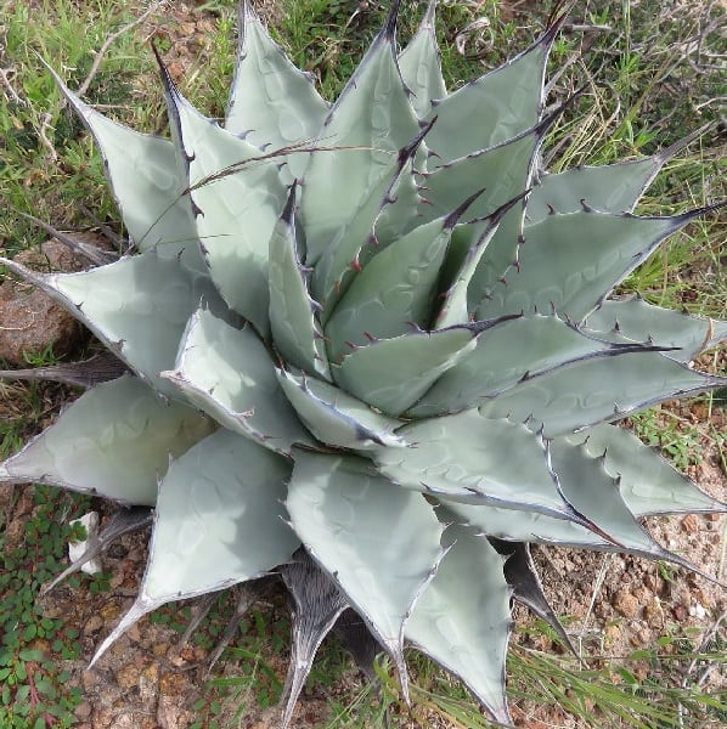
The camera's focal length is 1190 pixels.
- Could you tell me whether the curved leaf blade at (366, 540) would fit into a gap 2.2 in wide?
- nope
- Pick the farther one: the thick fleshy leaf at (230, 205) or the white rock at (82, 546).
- The white rock sits farther back.
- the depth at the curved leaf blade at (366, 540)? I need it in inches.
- Maybe 34.4 in.
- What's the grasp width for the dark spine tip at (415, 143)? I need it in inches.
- The dark spine tip at (415, 143): about 0.2 in.
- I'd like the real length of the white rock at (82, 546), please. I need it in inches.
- 2.1 in.
